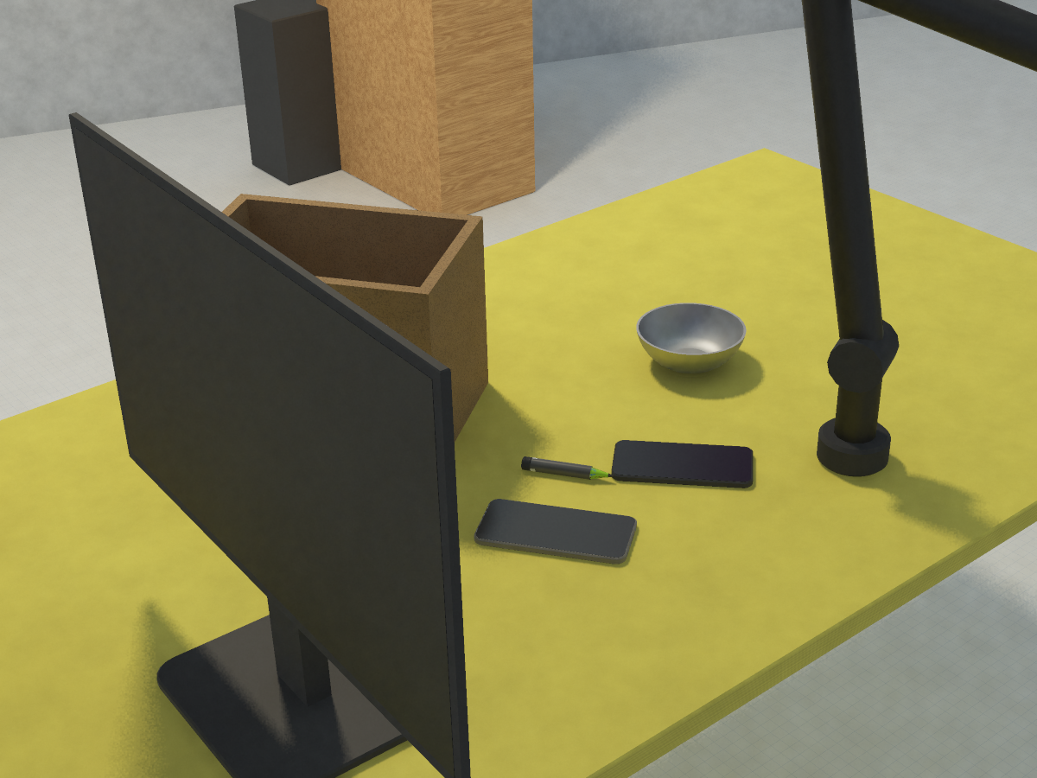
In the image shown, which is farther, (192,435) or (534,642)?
(534,642)

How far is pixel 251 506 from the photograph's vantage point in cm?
128.3

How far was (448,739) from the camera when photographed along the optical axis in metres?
1.105

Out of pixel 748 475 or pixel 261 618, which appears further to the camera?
pixel 748 475

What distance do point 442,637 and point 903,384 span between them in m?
0.954

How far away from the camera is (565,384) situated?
185.7 centimetres

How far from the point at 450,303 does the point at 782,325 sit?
0.514 meters

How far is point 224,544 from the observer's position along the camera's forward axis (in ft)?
4.496

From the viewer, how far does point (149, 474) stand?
148.5cm

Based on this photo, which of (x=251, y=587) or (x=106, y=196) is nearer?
(x=106, y=196)

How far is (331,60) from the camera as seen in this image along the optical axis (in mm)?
4251

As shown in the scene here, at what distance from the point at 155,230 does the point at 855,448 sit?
2.619 ft

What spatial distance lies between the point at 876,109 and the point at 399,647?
3.969 meters

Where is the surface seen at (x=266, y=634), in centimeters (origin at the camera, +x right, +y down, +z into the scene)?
(-23.8, 23.2, 144.7)

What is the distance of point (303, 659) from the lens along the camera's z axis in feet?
4.376

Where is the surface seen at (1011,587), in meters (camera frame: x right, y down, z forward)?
(0.871, 0.350, 2.708)

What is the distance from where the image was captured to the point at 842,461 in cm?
166.3
